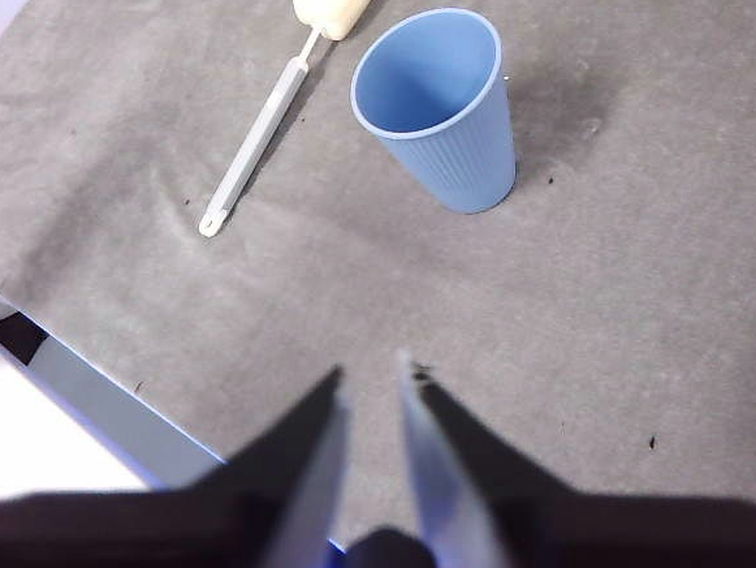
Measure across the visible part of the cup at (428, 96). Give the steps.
True span ≈ 11.4 cm
Edge pixels: (418, 15), (443, 204)
Span in the image = √((443 - 418)² + (204 - 15)²) = 191 px
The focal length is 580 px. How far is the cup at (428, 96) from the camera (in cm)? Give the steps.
Distance from the camera = focal length × true span / span in the image = 580 × 11.4 / 191 = 34.6 cm
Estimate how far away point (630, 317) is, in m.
0.322
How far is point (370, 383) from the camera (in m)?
0.368
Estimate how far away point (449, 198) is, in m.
0.372
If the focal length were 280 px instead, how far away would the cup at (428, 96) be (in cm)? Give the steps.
Distance from the camera = focal length × true span / span in the image = 280 × 11.4 / 191 = 16.7 cm
